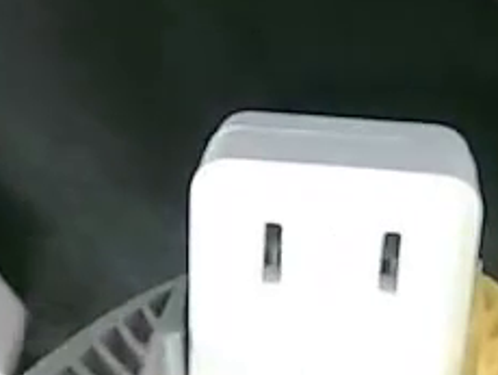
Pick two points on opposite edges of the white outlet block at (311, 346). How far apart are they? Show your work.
Physical span: about 3.1 cm
Opposite edges: (192, 339), (462, 357)
Span in the image = sqrt((462 - 192)^2 + (357 - 339)^2) = 271 px
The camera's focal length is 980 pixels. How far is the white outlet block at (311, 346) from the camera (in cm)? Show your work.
Distance from the camera = focal length * physical span / span in the image = 980 * 3.1 / 271 = 11.2 cm
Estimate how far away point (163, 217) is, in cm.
12.5
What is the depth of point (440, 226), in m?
0.105
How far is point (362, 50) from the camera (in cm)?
11.6
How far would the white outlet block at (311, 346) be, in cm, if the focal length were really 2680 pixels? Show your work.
Distance from the camera = focal length * physical span / span in the image = 2680 * 3.1 / 271 = 30.7 cm
